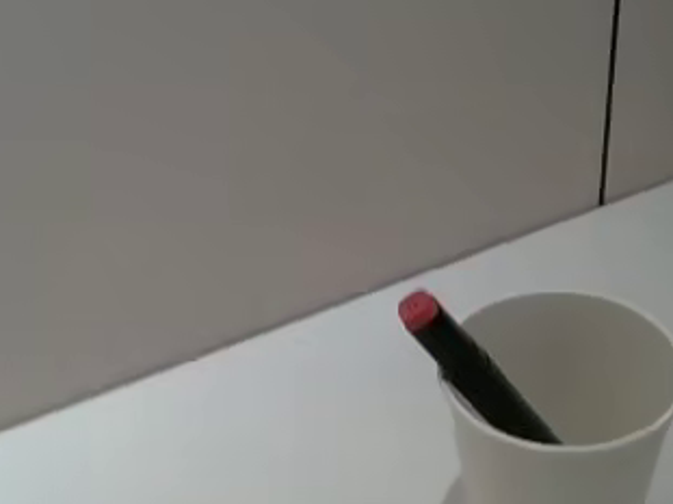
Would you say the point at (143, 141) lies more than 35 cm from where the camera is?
yep
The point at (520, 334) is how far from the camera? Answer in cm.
~34.1 cm
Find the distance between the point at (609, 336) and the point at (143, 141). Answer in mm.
~261 mm
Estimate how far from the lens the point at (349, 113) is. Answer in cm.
~50.6 cm
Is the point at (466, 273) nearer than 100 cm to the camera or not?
yep
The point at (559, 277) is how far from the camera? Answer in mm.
~535 mm
